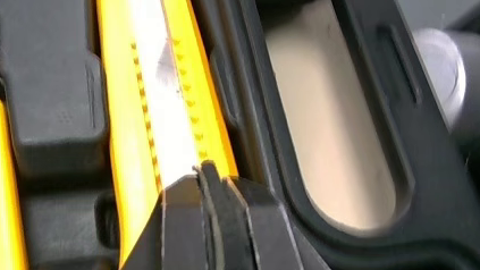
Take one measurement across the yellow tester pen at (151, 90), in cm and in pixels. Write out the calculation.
Actual size ≈ 2.6 cm
Edge pixels: (107, 95), (212, 85)
Size in pixels = √((212 − 107)² + (95 − 85)²) = 105 px
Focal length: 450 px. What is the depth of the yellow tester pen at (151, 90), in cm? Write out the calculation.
Depth = focal length × actual size ÷ size in pixels = 450 × 2.6 ÷ 105 = 11.1 cm
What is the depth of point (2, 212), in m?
0.09
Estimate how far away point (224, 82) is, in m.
0.12
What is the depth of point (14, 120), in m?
0.10
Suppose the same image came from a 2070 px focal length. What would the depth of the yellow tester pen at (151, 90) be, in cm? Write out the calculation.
Depth = focal length × actual size ÷ size in pixels = 2070 × 2.6 ÷ 105 = 51.3 cm
